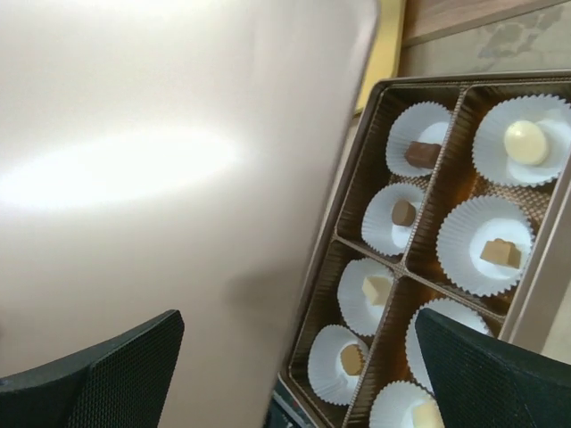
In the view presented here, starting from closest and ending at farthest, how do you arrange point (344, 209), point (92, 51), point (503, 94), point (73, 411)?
point (73, 411) < point (92, 51) < point (503, 94) < point (344, 209)

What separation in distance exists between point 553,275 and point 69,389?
0.860 feet

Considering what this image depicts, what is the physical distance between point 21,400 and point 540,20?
0.396 meters

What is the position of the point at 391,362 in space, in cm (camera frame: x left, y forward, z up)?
(-9.0, 32.4, -12.7)

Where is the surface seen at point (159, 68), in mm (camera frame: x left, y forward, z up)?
(61, 192, 71)

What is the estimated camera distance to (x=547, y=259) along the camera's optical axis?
221mm

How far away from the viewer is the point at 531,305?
0.225 meters

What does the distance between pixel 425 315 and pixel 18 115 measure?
0.662 feet

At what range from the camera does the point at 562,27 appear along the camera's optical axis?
0.946 feet

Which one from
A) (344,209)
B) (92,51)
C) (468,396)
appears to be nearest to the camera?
(468,396)

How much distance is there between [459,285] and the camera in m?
0.281

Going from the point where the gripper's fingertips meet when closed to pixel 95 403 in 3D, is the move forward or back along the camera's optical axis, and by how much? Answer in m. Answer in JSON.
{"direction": "back", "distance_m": 0.063}

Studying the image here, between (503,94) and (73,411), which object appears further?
(503,94)

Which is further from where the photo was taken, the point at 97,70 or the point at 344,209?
the point at 344,209

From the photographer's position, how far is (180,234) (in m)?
0.204

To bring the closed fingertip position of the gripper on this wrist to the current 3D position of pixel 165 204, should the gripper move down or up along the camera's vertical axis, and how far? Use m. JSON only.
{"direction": "up", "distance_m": 0.043}

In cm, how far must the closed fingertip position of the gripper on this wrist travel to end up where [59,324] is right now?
13.3

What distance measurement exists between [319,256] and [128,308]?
0.725 feet

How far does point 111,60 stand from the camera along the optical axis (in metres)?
0.190

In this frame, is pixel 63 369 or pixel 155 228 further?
pixel 155 228

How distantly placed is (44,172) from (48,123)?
0.94 inches

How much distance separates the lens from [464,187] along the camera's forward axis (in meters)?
0.310

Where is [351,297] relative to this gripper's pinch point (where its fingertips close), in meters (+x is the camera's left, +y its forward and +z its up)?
(-0.062, 0.242, -0.047)

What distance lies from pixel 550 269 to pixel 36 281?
0.288 metres

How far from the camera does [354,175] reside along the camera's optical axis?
1.251ft

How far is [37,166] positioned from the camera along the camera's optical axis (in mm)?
194

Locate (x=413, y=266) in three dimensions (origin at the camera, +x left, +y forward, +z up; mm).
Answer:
(-103, 307, -42)
